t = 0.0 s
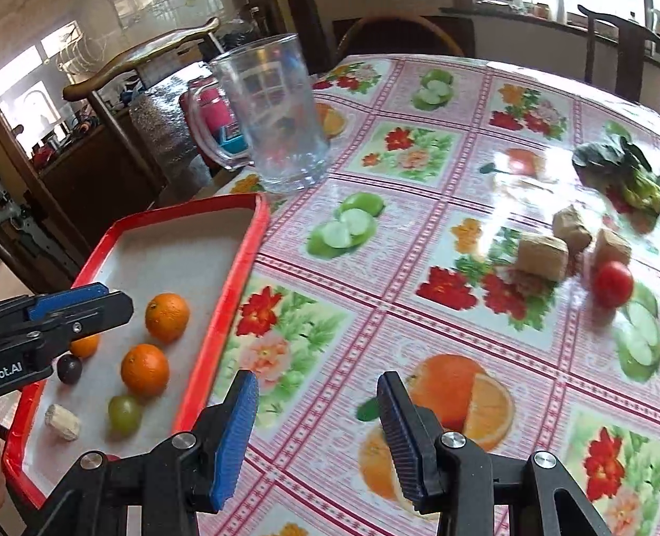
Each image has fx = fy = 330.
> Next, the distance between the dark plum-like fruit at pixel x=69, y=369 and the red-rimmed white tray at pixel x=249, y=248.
Approx. 19.2 cm
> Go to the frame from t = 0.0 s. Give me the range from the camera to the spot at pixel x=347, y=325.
Approx. 20.3 cm
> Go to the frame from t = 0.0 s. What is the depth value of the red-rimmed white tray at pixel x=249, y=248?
Approx. 23.6 cm
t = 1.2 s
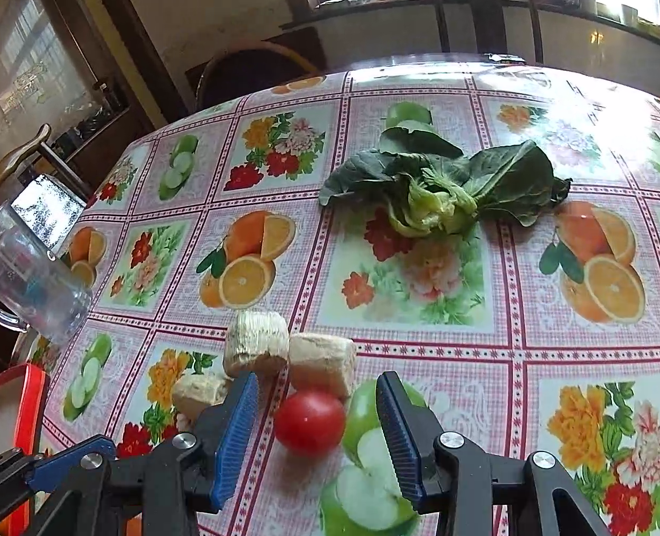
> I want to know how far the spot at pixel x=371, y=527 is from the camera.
Approx. 10.8 cm
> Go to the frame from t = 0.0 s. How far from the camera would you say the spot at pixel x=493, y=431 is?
Approx. 13.9 cm
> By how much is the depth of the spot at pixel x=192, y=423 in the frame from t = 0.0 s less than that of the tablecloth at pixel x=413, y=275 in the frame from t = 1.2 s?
3.2 cm
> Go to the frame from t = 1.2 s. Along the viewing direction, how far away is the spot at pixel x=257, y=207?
Approx. 26.5 cm
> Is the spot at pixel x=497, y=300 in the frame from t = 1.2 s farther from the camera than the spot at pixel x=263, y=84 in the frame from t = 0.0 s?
Nope
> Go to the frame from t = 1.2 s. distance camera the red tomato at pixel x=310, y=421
Approx. 12.5 cm
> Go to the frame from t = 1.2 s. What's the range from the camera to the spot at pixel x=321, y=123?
Approx. 28.5 cm
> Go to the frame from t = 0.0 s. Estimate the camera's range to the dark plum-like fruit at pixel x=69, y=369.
Approx. 20.2 cm
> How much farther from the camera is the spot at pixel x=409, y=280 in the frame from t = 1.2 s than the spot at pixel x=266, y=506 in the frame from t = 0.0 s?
5.1 cm
